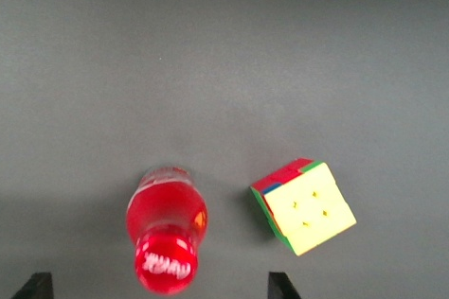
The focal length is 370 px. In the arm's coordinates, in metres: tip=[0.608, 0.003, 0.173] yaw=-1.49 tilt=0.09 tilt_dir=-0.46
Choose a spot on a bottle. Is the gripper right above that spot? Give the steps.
Bottle: at (167, 235)
Going straight down, the gripper lands at: (156, 278)
Gap right in the picture ≈ 0.004 m
Gap up in the picture ≈ 0.017 m
Picture right, in the arm's axes = (cos(yaw), sin(yaw)) = (cos(-1.49), sin(-1.49)) = (0.081, -0.997)
Picture up, in the arm's axes = (-sin(yaw), cos(yaw)) = (0.997, 0.081)
Move = gap right × picture right + gap up × picture up = 0.004 × (0.081, -0.997) + 0.017 × (0.997, 0.081) = (0.017, -0.003) m
Goal = tip + move = (0.608, 0.003) + (0.017, -0.003) = (0.625, 0.000) m
Distance to move = √(0.017² + (-0.003)²) = 0.017 m
Lined up (within 0.02 m)? 0.017 < 0.02, so yes
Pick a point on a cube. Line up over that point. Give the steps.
Cube: at (302, 207)
Going straight down, the gripper lands at: (156, 278)
Gap right in the picture ≈ 0.111 m
Gap up in the picture ≈ 0.001 m
Picture right, in the arm's axes = (cos(yaw), sin(yaw)) = (cos(-1.49), sin(-1.49)) = (0.081, -0.997)
Picture up, in the arm's axes = (-sin(yaw), cos(yaw)) = (0.997, 0.081)
Move = gap right × picture right + gap up × picture up = 0.111 × (0.081, -0.997) + 0.001 × (0.997, 0.081) = (0.010, -0.111) m
Goal = tip + move = (0.608, 0.003) + (0.010, -0.111) = (0.618, -0.108) m
Distance to move = √(0.010² + (-0.111)²) = 0.111 m
Lined up to begin with (within 0.02 m)? 0.111 ≥ 0.02, so no
